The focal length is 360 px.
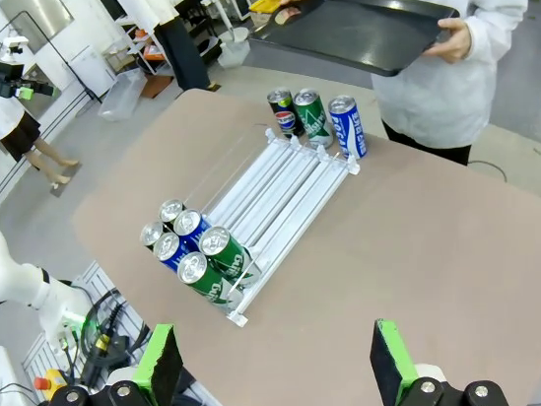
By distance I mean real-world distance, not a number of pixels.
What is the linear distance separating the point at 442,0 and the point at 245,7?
3.387 metres

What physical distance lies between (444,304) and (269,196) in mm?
401

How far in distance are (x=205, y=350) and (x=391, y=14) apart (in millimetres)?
717

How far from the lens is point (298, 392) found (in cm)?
49.7

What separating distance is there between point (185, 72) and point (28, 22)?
243.8 cm

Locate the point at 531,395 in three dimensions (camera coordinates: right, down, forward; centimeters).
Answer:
(37.0, 27.1, 35.6)

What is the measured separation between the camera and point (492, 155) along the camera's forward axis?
1.588 meters

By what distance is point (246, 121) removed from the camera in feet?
3.016

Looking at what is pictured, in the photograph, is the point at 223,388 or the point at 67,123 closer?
the point at 223,388

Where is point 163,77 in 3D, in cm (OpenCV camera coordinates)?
(-104.6, -122.2, 323.5)

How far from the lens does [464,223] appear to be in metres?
0.551

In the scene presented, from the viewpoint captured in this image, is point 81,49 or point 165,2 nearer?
point 165,2

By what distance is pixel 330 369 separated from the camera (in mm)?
501

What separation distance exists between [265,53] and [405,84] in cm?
246.1

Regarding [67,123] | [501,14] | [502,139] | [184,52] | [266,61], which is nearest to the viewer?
[501,14]

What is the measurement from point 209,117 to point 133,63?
318.2 cm

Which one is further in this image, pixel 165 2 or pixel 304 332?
pixel 165 2

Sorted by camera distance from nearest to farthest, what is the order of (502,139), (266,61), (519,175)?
(519,175)
(502,139)
(266,61)

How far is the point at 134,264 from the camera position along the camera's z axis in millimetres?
782

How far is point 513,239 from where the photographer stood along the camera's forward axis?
0.497 metres

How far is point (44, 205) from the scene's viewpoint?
10.030 feet

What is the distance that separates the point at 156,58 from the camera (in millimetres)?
3129

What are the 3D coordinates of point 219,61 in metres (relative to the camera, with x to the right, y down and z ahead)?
(-0.458, -1.251, 2.985)
